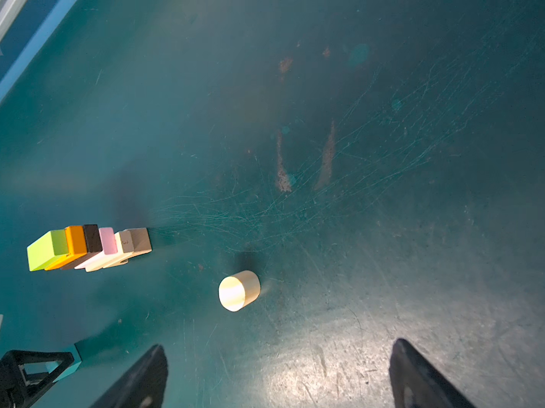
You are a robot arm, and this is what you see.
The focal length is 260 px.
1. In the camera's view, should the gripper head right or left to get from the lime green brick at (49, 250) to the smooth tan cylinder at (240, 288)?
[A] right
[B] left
A
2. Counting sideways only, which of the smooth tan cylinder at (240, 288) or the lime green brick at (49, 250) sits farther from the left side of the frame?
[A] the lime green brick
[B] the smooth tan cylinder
B
